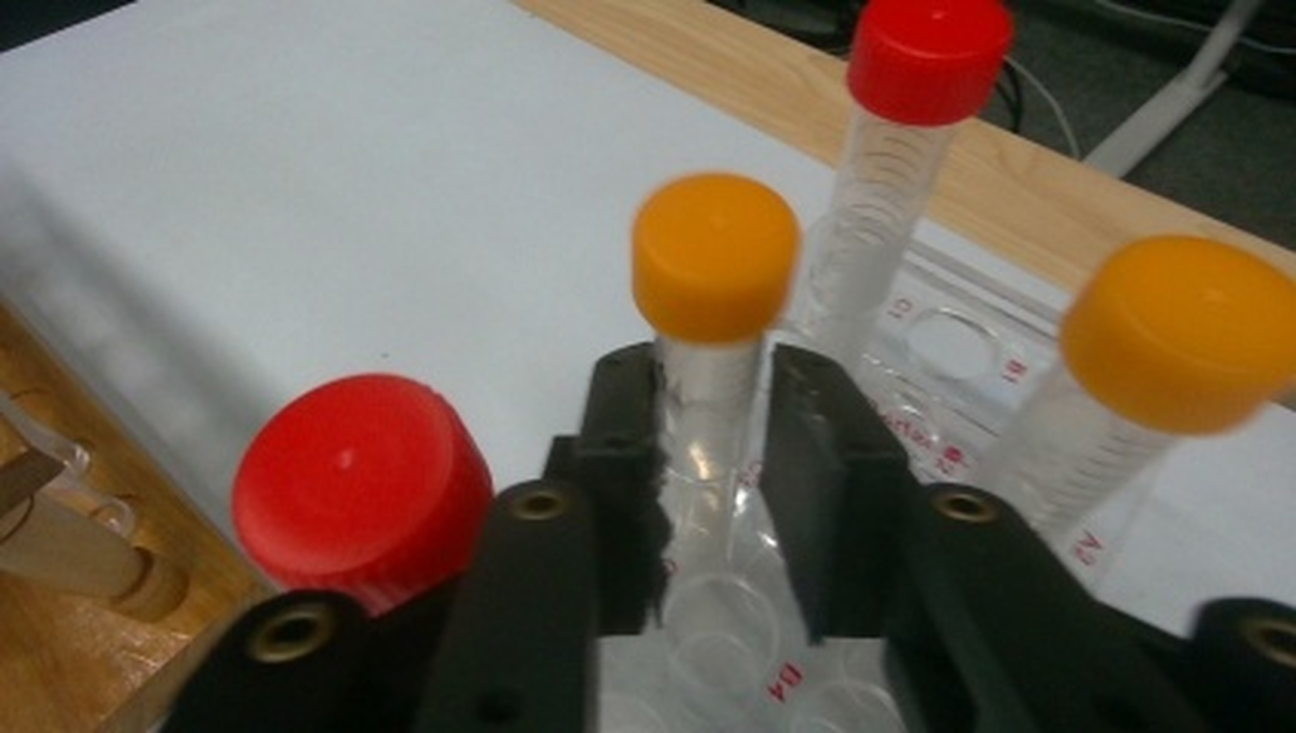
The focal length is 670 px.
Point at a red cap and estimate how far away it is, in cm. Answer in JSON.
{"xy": [930, 53], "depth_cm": 9.0}
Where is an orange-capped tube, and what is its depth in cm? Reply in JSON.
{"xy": [1175, 343], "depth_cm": 6.7}
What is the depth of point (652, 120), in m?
0.293
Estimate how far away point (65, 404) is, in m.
0.202
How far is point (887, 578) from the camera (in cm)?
7.8
